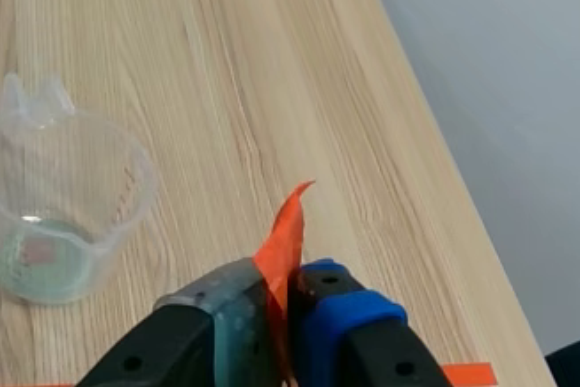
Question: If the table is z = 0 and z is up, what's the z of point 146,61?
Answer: 0 inches

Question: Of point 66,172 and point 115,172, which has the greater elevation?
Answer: point 115,172

